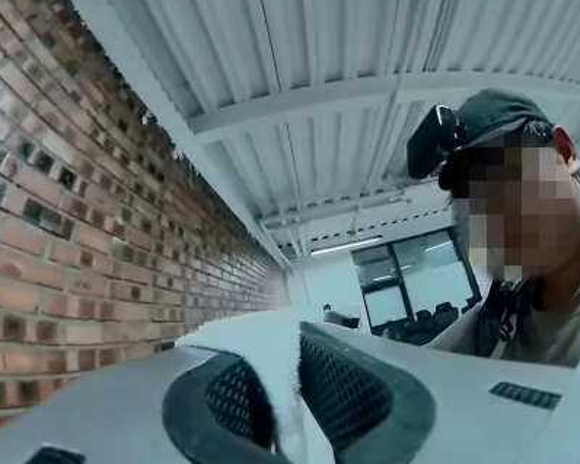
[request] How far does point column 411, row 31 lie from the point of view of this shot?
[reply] The camera depth at point column 411, row 31 is 3.1 feet.
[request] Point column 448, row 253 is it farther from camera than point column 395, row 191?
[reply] yes
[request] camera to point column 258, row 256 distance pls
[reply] The camera is separated from point column 258, row 256 by 7.9 feet.
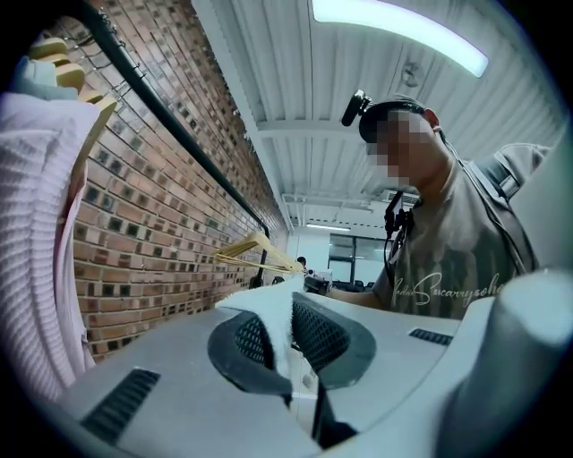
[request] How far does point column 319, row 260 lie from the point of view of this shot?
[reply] The camera depth at point column 319, row 260 is 13.3 feet.
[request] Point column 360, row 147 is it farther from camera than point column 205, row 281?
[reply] yes
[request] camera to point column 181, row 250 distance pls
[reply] The camera is separated from point column 181, row 250 by 2.0 feet.
